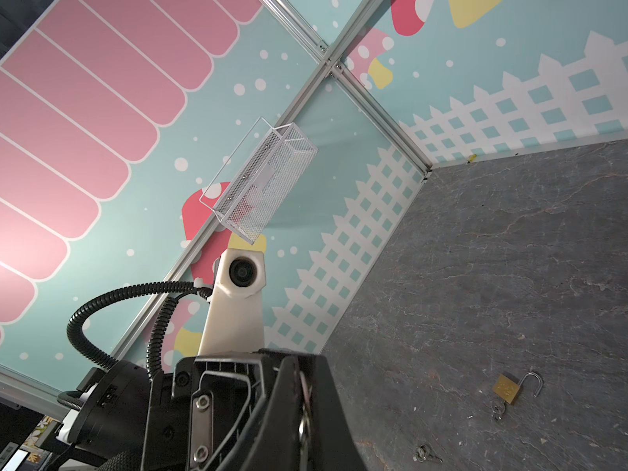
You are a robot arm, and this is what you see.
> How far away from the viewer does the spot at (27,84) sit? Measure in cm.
52.3
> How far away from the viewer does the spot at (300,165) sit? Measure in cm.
58.6
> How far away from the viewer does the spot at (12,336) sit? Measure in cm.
56.1
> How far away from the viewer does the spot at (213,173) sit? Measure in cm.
65.9
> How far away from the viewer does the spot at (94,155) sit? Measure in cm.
57.6
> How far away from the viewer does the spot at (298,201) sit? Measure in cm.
73.9
